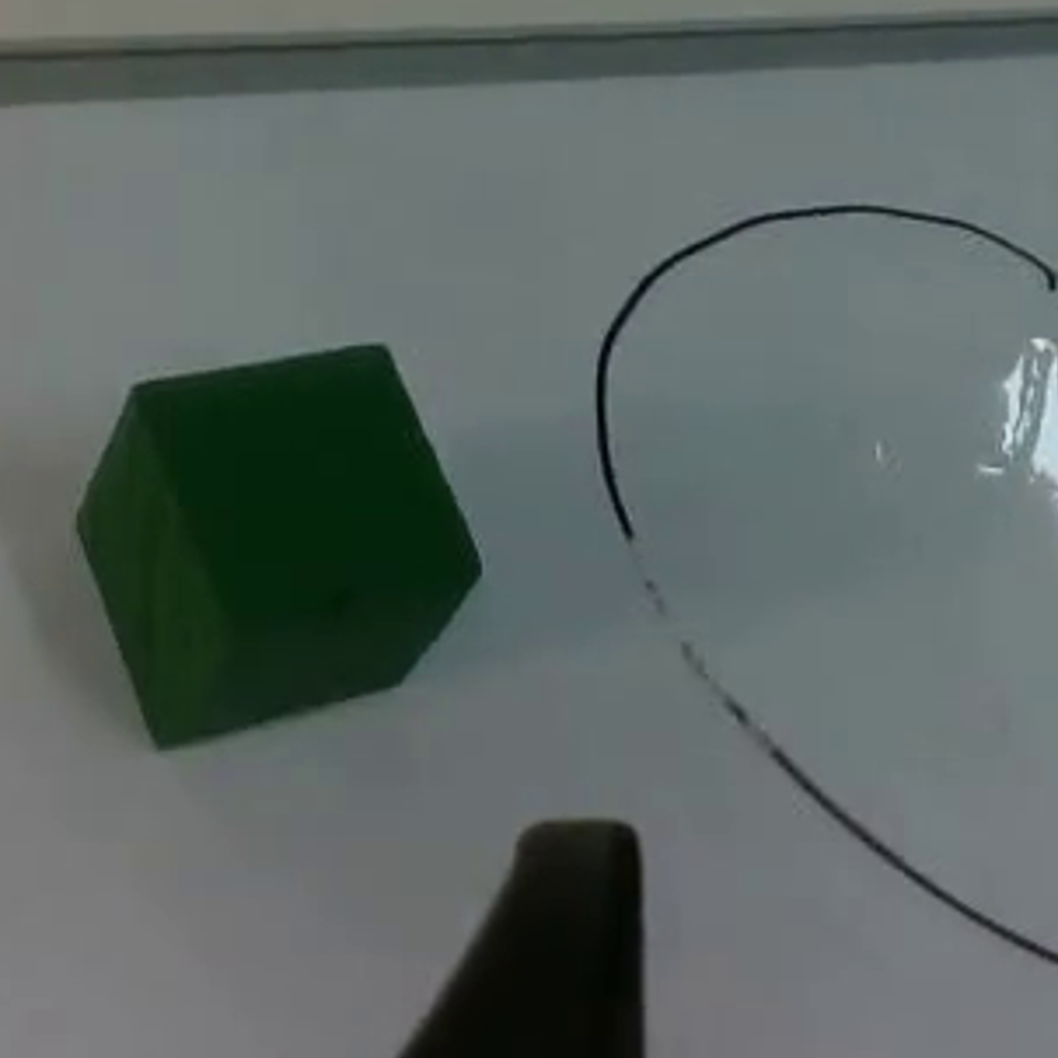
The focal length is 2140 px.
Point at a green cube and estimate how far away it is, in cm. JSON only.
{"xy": [281, 549], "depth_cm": 36.3}
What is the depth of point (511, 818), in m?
0.416
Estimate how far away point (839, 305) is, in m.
0.535
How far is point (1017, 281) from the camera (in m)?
0.569
